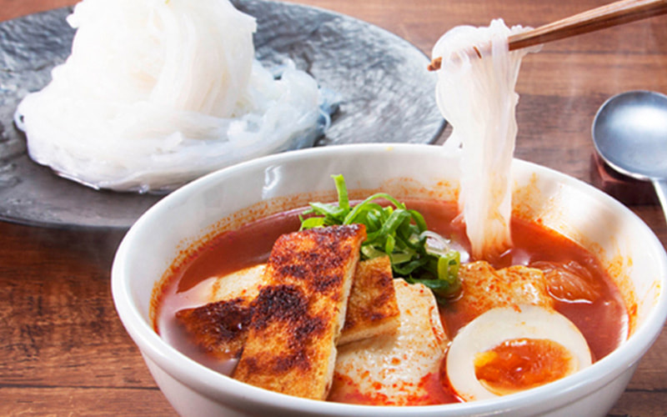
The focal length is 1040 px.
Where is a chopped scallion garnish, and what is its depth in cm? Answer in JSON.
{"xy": [393, 238], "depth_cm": 37.4}
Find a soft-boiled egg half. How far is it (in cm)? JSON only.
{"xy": [514, 351], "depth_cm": 33.7}
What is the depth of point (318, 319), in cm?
32.4
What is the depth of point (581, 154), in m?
0.531
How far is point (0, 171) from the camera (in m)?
0.490
